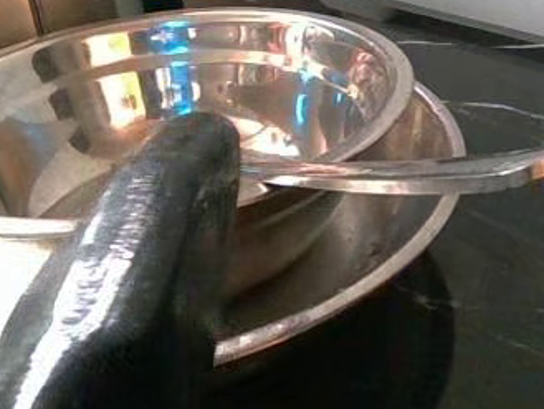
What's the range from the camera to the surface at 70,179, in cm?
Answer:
20.8 cm.
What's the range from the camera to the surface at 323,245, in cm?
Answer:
18.0 cm.
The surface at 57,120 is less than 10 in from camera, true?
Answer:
Yes.
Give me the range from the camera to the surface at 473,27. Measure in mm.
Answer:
380 mm.
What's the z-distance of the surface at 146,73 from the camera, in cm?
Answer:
22.0 cm.
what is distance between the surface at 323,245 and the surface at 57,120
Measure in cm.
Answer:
9.8 cm.
